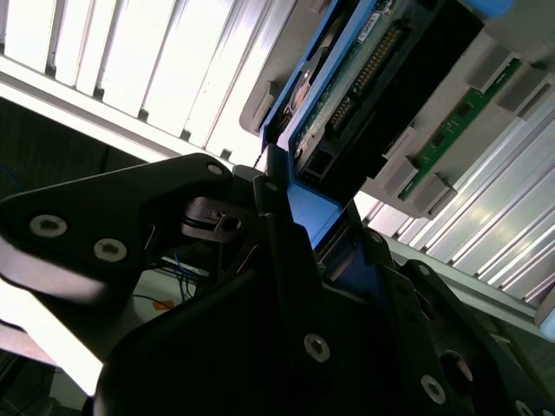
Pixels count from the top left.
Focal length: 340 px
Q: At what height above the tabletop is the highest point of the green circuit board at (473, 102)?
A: It reaches 2.9 cm.
